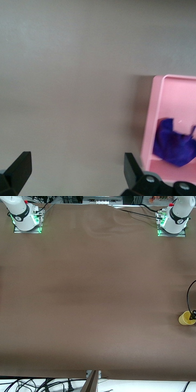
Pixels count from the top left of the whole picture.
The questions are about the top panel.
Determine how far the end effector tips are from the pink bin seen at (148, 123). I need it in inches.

Distance is 16.1 inches.

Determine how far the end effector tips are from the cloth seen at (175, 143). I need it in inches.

Distance is 17.4 inches.

